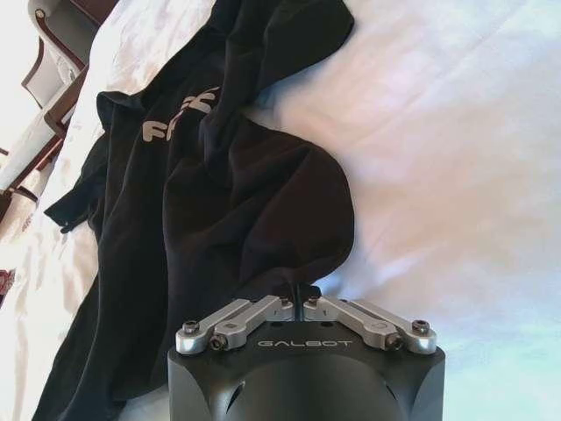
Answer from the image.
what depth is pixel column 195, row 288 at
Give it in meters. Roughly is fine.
around 0.27 meters
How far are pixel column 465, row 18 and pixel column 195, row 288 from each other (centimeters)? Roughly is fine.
around 29 centimeters
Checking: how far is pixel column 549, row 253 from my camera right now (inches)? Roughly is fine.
around 7 inches
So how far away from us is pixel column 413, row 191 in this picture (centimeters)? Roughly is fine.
around 22 centimeters
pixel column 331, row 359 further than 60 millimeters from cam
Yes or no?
yes
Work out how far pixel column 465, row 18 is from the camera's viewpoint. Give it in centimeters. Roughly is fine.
around 25 centimeters
